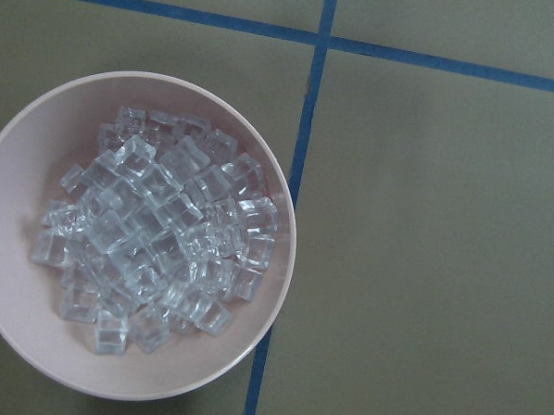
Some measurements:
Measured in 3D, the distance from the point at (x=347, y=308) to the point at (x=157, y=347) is 156 millimeters.
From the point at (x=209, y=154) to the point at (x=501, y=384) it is 310 millimeters.
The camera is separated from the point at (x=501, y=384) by 367 millimeters.
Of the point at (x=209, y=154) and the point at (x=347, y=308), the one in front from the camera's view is the point at (x=209, y=154).
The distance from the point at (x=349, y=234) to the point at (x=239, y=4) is 209 millimeters.
